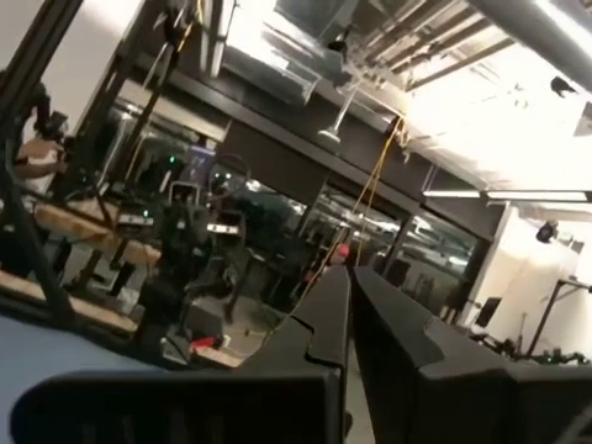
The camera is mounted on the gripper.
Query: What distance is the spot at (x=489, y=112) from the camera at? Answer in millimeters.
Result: about 3364 mm
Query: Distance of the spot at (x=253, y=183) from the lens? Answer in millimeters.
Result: about 4022 mm
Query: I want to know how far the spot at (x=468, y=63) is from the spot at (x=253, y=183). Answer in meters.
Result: about 2.181 m
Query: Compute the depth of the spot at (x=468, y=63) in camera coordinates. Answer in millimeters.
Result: about 2922 mm
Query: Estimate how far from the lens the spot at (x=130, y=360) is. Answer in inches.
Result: about 27.1 in
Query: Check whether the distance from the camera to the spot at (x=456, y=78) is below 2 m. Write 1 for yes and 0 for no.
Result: 0
